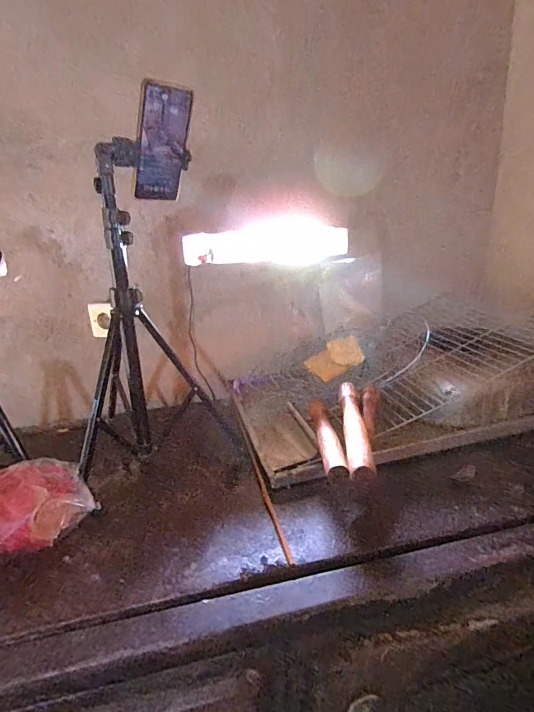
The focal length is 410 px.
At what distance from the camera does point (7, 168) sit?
80.5 cm

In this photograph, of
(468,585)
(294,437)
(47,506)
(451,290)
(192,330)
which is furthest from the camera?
(451,290)

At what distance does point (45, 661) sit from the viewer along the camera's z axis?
416 millimetres

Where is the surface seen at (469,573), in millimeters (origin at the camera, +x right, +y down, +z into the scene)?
(243, 260, 495)

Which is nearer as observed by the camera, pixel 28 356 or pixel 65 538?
pixel 65 538

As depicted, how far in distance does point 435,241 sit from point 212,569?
3.209 feet

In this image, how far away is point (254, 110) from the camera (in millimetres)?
908

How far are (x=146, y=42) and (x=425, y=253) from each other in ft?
2.66

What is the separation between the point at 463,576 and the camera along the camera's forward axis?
19.36 inches

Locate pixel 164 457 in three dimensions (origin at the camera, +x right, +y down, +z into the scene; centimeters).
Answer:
(-18.8, 18.6, 75.5)

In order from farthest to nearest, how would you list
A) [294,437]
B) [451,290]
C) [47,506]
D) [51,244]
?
[451,290] > [51,244] > [294,437] > [47,506]

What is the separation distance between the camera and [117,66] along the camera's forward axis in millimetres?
796

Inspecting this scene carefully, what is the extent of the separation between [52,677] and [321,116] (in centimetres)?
109.7

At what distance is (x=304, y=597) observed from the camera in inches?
18.46

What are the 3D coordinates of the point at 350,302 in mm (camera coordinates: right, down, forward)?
(212, -134, 1044)

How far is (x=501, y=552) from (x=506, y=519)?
0.07 m

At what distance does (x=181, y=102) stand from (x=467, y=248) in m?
0.84

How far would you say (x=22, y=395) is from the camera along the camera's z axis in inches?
38.94

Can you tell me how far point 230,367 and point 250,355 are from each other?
6.2 centimetres

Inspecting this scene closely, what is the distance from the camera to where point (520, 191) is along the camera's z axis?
1001mm

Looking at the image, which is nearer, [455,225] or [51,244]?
[51,244]

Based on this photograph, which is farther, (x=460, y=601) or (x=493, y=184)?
(x=493, y=184)

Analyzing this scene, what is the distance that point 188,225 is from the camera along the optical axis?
938 mm
